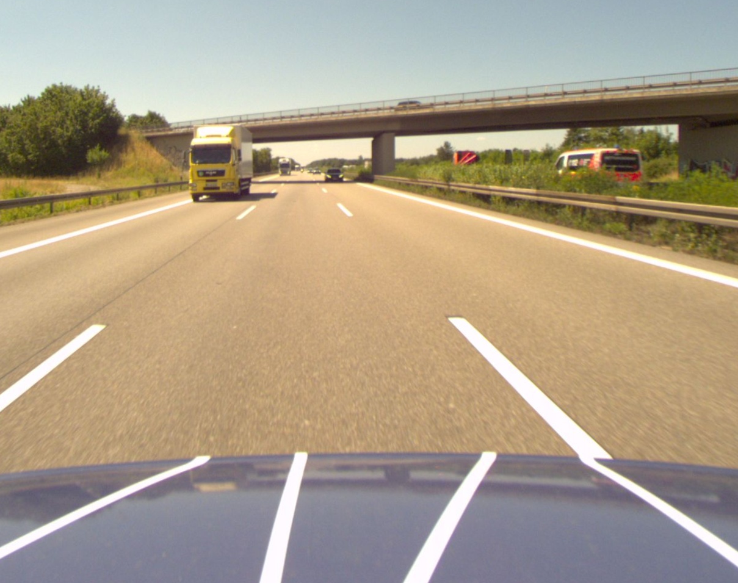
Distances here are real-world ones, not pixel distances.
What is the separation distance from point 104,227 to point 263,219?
15.9 feet

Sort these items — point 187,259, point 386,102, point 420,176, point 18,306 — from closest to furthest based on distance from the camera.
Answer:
point 18,306 < point 187,259 < point 420,176 < point 386,102

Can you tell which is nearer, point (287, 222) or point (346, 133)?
point (287, 222)

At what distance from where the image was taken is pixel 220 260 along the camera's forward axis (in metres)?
9.96

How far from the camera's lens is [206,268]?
9156mm

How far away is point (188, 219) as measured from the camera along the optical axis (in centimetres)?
1781

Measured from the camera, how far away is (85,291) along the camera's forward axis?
24.9ft

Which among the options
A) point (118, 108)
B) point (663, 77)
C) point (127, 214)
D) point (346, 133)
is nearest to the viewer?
point (127, 214)

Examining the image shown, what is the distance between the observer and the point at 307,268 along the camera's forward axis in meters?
9.19

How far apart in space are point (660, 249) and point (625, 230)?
2065 mm

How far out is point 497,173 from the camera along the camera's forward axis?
19.8 metres

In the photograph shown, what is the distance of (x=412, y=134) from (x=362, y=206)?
115ft

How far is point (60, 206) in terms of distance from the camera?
941 inches

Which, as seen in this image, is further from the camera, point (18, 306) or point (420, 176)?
point (420, 176)

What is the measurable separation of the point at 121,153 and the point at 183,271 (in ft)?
207

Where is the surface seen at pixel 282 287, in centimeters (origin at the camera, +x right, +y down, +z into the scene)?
(-124, -7, 777)

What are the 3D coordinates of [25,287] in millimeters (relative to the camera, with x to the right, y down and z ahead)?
(-5090, -12, 7786)

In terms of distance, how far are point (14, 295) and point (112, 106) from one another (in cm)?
6775

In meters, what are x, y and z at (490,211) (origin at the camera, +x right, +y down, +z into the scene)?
(3.86, -2.69, 18.74)

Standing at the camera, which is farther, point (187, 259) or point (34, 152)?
point (34, 152)

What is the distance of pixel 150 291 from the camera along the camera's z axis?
7.56 m

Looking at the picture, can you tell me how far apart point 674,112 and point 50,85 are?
227 ft

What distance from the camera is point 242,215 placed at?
19.1 metres
